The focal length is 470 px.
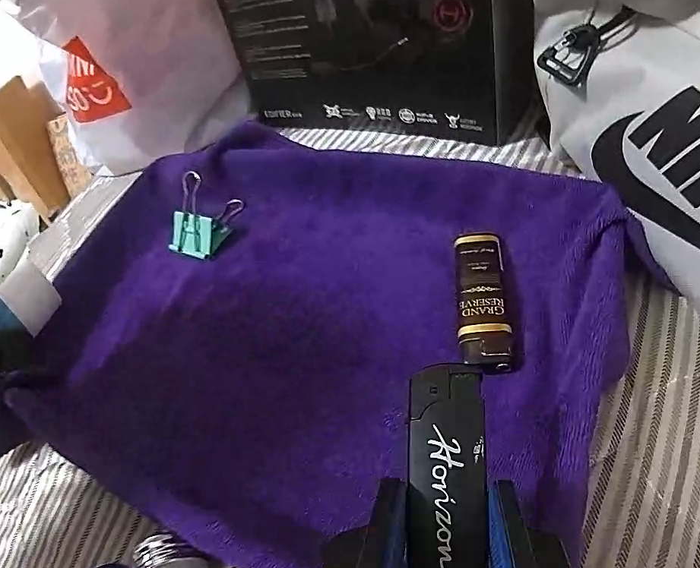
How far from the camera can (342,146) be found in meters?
0.35

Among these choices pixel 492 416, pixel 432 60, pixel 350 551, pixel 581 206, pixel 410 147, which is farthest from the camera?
pixel 410 147

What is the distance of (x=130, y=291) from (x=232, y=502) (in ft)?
0.59

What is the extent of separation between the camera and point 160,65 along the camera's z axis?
329 millimetres

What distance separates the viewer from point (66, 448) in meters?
0.19

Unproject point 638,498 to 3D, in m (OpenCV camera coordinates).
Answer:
(0.109, 0.080, 0.140)

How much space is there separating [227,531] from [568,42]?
28.0 centimetres

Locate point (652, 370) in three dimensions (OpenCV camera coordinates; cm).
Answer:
(13.3, 3.4, 17.3)

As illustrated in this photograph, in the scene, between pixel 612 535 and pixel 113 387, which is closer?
pixel 612 535

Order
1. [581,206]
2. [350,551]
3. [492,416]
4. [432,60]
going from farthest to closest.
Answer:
1. [432,60]
2. [581,206]
3. [492,416]
4. [350,551]

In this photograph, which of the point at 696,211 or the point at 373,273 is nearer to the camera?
the point at 696,211

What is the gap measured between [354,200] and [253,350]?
0.347ft

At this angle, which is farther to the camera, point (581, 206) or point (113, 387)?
point (113, 387)

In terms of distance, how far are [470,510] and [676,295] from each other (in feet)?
0.56

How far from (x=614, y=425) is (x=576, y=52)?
19.3 cm

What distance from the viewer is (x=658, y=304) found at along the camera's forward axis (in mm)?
194

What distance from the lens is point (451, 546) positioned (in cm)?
10.0

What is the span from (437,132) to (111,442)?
0.944 ft

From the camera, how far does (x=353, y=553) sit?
8.1 cm

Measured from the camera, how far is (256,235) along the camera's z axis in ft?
0.96

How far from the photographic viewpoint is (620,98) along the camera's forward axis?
181mm

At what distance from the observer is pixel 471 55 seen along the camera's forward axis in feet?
0.86

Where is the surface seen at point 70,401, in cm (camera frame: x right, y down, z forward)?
(-18.1, 6.2, 25.3)
